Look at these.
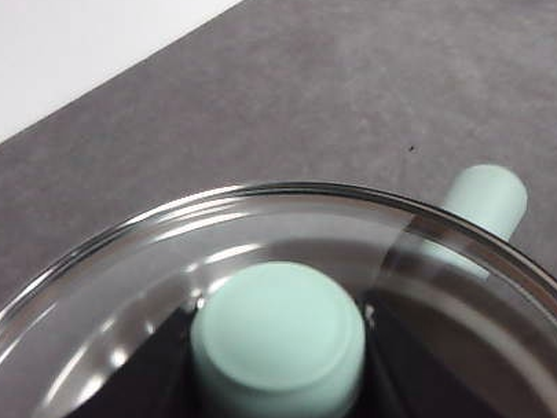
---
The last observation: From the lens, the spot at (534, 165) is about 45.1 cm away.
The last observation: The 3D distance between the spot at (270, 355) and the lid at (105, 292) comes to 8.9 cm.
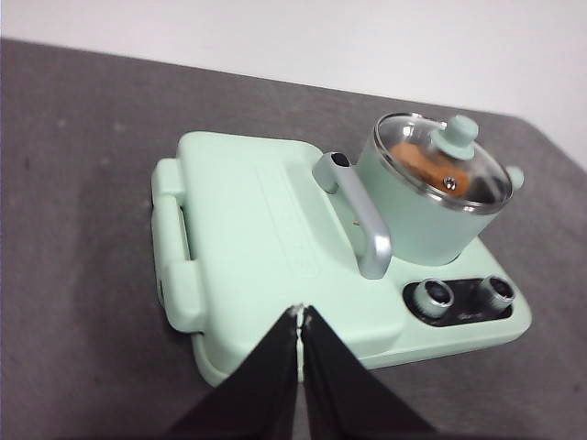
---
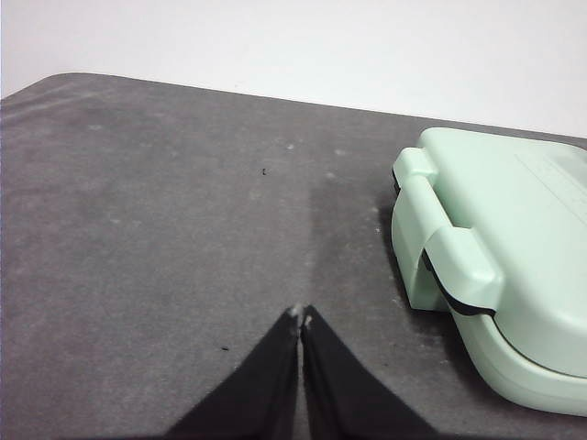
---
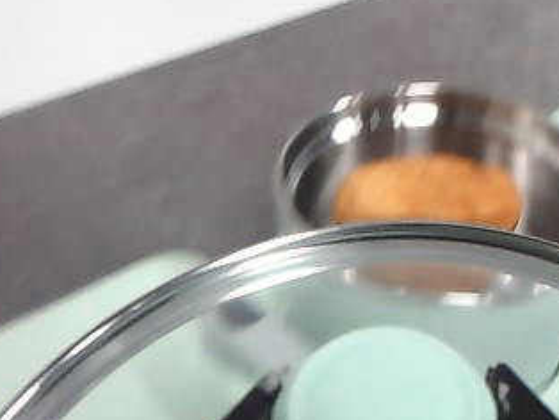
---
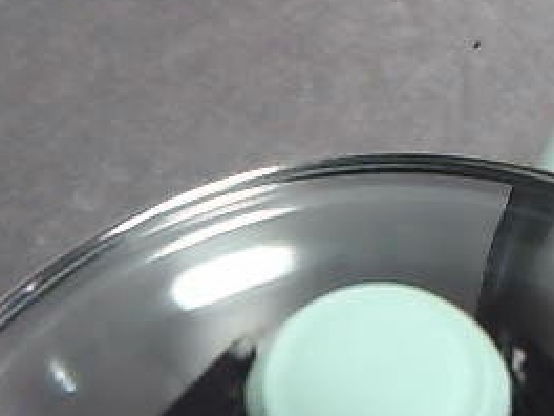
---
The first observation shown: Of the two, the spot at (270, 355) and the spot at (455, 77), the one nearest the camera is the spot at (270, 355).
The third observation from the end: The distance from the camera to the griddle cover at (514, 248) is 22.9 cm.
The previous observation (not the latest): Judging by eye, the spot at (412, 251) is 17.2 cm from the camera.
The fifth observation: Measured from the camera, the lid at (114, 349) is 17.6 cm away.
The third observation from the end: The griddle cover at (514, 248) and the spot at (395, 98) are 52.1 cm apart.
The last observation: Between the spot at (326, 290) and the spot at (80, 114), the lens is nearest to the spot at (326, 290).
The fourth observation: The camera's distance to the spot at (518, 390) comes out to 10.7 cm.
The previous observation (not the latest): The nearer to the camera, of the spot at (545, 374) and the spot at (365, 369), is the spot at (365, 369).
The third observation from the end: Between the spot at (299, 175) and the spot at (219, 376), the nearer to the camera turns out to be the spot at (219, 376).
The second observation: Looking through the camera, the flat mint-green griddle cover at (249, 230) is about 35.3 cm away.
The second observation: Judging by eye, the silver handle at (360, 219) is 35.8 cm from the camera.
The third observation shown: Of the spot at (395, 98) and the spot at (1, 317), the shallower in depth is the spot at (1, 317).
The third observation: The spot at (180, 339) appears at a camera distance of 25.5 cm.
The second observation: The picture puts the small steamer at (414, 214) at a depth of 39.7 cm.
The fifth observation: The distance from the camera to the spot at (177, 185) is 39.5 cm.
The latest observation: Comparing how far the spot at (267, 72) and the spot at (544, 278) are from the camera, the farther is the spot at (267, 72).
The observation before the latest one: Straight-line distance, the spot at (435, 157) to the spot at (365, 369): 31.6 cm.
